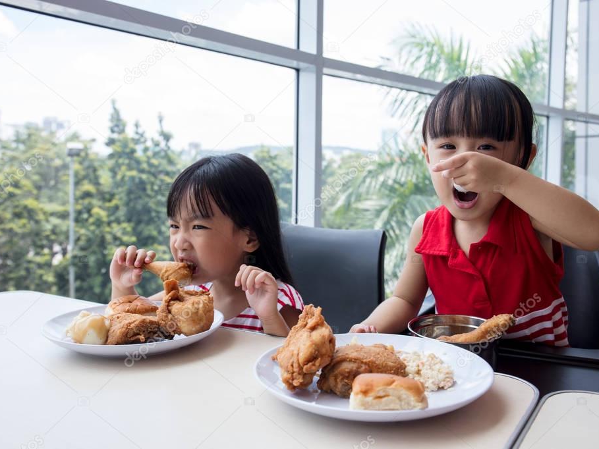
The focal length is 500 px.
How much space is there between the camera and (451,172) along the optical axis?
1011mm

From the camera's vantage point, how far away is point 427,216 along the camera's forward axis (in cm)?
154

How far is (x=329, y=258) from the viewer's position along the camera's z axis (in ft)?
5.00

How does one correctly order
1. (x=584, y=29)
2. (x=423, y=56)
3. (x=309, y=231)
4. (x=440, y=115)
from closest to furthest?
(x=440, y=115) < (x=309, y=231) < (x=423, y=56) < (x=584, y=29)

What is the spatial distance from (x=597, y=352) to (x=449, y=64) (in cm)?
277

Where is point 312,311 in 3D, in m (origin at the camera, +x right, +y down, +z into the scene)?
(0.02, 0.13, 0.78)

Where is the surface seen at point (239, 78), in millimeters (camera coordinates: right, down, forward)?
(-268, -651, 2229)

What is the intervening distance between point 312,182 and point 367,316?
106 centimetres

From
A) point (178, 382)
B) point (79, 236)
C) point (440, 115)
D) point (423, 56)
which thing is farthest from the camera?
point (423, 56)

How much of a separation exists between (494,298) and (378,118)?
1.74 meters

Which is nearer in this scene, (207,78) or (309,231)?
(309,231)

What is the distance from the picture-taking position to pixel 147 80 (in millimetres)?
2121

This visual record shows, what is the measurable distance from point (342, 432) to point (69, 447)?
31 centimetres

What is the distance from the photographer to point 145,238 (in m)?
2.41

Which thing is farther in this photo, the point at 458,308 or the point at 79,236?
the point at 79,236

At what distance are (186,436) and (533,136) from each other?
1.26 meters

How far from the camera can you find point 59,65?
2022 mm

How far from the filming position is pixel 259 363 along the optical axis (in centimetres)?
75

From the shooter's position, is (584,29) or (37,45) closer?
(37,45)

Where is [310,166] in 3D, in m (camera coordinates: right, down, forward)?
(0.05, -0.28, 2.39)

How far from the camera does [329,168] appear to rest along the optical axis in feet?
8.38

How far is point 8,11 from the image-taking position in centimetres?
165

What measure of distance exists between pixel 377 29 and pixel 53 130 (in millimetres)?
1794
